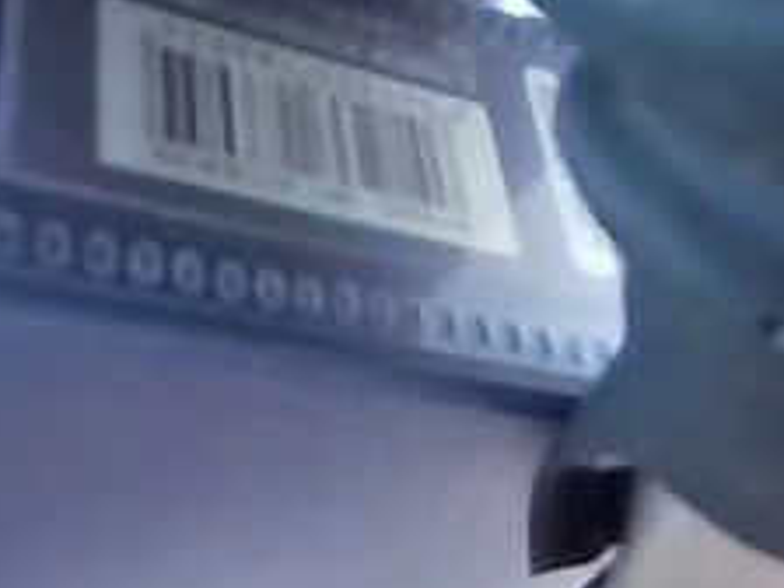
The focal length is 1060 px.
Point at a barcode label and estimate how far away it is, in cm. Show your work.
Position in the image: (204, 103)
Opposite edges: (98, 77), (502, 178)
Size in pixels = √((502 - 98)² + (178 - 77)²) = 416 px
Real size ≈ 3.3 cm
Depth = focal length · real size / size in pixels = 1060 · 3.3 / 416 = 8.4 cm
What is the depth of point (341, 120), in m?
0.087
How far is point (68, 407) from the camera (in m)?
0.076
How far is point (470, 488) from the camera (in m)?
0.091
